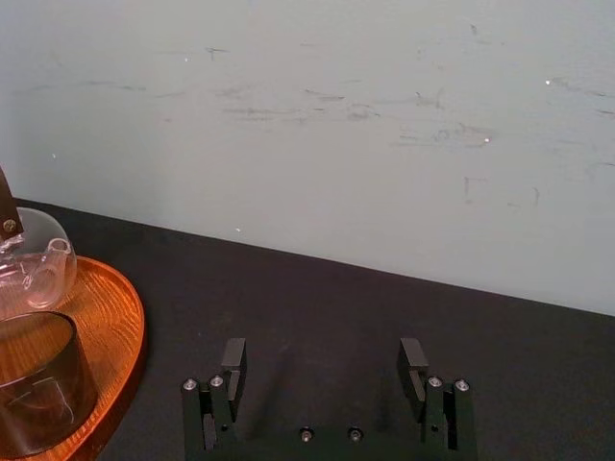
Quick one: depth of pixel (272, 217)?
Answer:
The camera is 449 mm from pixel (272, 217).
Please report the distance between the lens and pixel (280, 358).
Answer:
Somewhere near 309 mm.
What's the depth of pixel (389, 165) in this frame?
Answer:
376 mm, roughly.
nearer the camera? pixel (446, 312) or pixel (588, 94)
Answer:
The nearer one is pixel (588, 94).
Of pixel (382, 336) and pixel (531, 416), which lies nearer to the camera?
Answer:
Pixel (531, 416) is closest.
